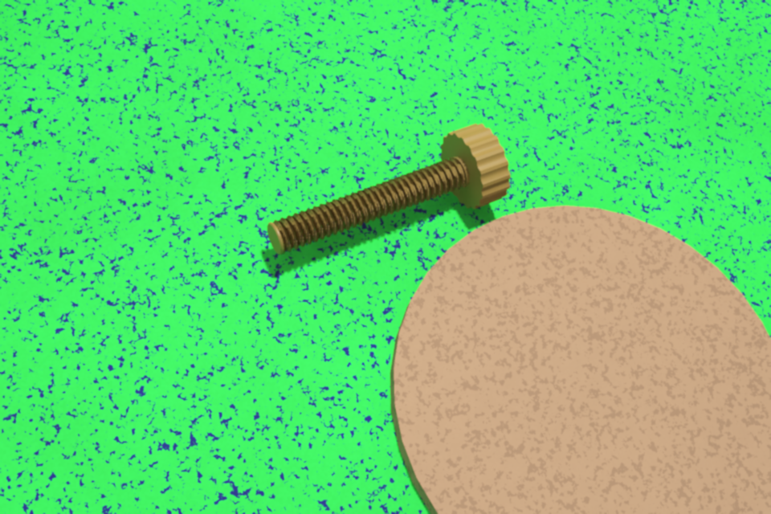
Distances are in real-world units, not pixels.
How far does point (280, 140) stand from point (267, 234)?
0.03 meters

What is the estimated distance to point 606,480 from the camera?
263 mm

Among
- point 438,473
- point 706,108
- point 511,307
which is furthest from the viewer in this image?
point 706,108

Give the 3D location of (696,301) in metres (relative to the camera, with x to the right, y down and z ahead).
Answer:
(0.076, 0.011, 0.288)

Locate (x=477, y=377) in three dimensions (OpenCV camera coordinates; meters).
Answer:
(0.021, 0.027, 0.267)

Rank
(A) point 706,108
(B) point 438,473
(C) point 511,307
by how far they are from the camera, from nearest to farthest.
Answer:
1. (B) point 438,473
2. (C) point 511,307
3. (A) point 706,108

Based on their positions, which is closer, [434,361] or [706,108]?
[434,361]

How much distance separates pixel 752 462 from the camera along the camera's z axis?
273mm

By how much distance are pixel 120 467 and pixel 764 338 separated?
6.10 inches

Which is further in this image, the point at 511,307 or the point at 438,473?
the point at 511,307

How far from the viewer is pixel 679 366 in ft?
0.92

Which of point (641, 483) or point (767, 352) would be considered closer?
point (641, 483)

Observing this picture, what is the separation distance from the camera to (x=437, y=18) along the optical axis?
312mm

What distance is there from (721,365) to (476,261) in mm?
64

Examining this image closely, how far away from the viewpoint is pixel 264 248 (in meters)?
0.27

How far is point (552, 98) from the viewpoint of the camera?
0.31 meters

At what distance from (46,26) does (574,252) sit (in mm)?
139

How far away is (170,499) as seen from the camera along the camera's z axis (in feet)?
0.81

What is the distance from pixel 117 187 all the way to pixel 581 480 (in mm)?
125

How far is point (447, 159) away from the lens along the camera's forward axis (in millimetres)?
287

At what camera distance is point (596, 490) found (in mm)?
262

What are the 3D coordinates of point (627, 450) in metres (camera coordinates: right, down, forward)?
(0.055, 0.044, 0.267)
